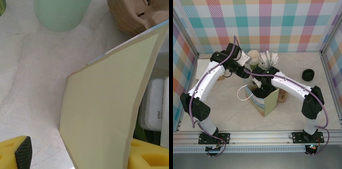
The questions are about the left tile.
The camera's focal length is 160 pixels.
measured fingertip distance to the mint cup located at (x=64, y=2) (meters)	0.201
